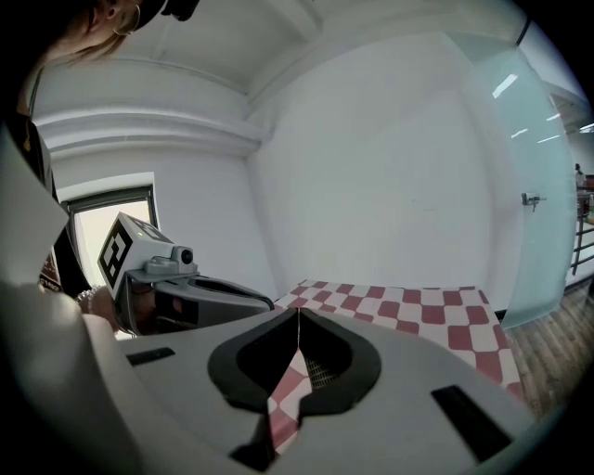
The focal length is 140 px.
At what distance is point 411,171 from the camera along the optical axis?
28.99 inches

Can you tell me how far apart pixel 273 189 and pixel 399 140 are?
4.001 feet

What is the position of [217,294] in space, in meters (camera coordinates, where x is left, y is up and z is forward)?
(0.070, -0.050, 0.108)

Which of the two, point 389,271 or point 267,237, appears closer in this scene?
point 389,271

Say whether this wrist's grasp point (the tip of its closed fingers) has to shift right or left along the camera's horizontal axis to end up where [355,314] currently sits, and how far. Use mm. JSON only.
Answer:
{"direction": "right", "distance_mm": 196}

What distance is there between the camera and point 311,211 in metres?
1.257

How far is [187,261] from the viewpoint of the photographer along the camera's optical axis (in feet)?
0.467

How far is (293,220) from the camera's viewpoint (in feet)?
4.573

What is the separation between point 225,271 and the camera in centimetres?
133.3

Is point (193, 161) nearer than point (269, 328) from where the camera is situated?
No

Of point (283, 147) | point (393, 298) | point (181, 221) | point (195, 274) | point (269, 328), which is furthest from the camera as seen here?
point (283, 147)

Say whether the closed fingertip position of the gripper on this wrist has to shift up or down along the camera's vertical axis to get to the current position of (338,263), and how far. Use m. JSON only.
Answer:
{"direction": "down", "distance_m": 0.174}

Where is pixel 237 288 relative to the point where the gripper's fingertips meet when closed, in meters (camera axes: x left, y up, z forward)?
(0.060, -0.003, 0.035)

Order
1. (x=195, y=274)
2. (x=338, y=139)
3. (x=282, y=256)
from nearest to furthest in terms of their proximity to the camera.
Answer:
1. (x=195, y=274)
2. (x=338, y=139)
3. (x=282, y=256)

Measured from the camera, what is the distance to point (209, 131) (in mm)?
931

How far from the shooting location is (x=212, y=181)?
1.301 m

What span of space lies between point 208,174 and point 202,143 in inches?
13.07

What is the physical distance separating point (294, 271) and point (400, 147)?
1.478m

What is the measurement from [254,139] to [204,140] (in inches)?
20.96

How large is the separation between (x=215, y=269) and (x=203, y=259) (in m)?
0.156

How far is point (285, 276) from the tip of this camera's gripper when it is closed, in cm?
160.7

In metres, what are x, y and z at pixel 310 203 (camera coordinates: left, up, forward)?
(-0.108, 0.308, 1.240)

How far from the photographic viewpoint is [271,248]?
5.527 ft

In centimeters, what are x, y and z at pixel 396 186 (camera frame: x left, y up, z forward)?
(-67.7, 35.7, 81.9)

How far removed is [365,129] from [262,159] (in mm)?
1110

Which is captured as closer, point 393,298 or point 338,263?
point 393,298

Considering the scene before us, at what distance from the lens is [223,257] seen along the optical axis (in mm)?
1332
